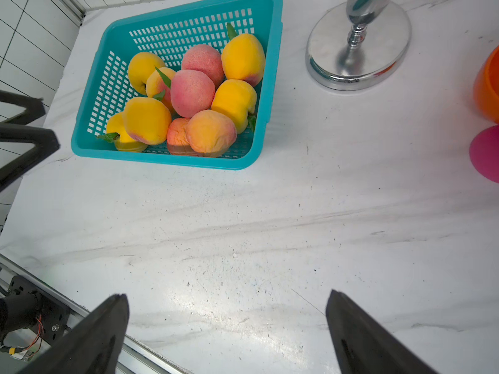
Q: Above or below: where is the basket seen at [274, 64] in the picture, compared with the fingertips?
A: In the picture, the basket seen at [274, 64] is above the fingertips.
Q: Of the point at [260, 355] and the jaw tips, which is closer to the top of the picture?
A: The jaw tips are closer to the top edge than the point at [260, 355].
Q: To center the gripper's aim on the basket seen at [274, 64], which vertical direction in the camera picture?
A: In this camera frame, the fingers aim at the basket once they move up.
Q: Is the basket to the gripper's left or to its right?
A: The basket lies to the gripper's right.
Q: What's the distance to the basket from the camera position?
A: The camera sees the basket at a depth of 28.0 centimeters.
